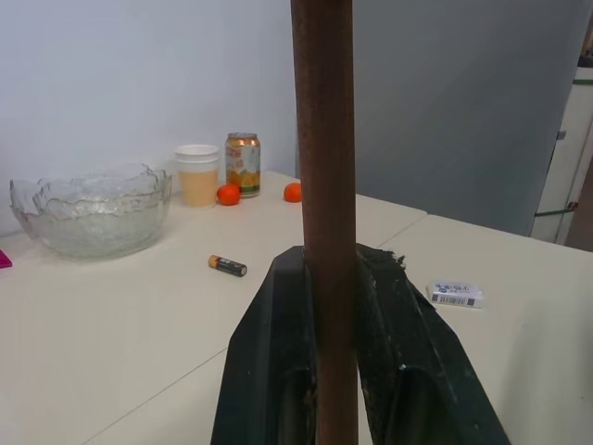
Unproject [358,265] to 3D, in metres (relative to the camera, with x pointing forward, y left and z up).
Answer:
(0.082, -0.014, -0.009)

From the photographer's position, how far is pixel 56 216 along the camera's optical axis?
0.400 metres

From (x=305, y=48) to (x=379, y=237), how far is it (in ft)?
1.575

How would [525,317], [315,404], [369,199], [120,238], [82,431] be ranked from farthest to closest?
[369,199]
[120,238]
[525,317]
[82,431]
[315,404]

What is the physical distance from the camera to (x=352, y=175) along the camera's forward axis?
0.248ft

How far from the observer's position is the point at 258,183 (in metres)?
0.697

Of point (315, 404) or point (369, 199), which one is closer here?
point (315, 404)

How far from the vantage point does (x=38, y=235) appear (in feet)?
1.357

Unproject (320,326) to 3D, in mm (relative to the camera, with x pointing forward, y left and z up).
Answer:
(84, -6, -23)

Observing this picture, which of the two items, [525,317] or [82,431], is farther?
[525,317]

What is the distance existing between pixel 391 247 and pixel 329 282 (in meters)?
0.441

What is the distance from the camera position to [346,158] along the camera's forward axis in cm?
7.3

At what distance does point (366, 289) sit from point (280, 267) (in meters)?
0.019

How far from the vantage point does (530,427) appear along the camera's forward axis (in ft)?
0.795

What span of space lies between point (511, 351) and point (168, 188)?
43.6 cm

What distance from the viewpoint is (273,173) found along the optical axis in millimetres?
834

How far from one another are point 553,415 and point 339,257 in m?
0.273

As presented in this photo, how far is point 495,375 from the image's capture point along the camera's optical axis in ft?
0.938

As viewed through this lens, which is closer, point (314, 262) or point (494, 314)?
point (314, 262)

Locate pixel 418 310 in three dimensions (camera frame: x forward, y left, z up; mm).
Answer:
(66, -22, -16)

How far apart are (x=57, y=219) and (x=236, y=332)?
41.6 centimetres

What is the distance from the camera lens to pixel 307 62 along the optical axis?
0.069 metres

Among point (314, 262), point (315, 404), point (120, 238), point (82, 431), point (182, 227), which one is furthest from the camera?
point (182, 227)
